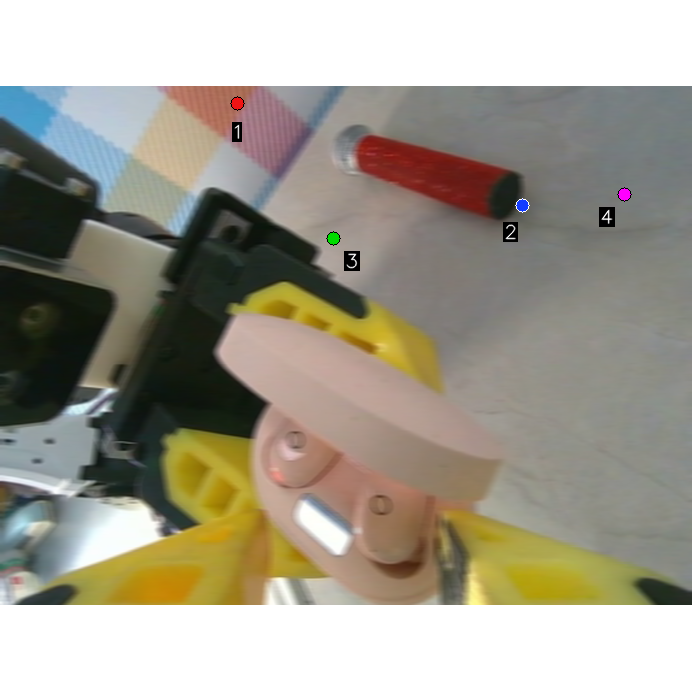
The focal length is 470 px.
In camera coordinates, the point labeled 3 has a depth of five hundred thirty-seven millimetres.
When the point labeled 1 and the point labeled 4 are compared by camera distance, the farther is the point labeled 1.
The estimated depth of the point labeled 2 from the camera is three hundred eighty-eight millimetres.
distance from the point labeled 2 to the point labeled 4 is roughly seventy-four millimetres
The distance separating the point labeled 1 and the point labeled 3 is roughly two hundred fifty-seven millimetres.
